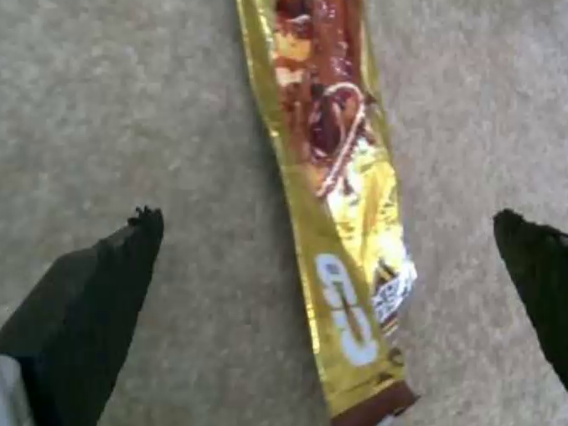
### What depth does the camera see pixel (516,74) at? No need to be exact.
9in

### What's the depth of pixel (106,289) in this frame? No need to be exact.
4in

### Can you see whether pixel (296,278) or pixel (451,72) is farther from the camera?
pixel (451,72)

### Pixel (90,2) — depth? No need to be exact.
5in

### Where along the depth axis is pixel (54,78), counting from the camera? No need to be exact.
5in

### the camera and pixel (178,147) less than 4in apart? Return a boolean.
false

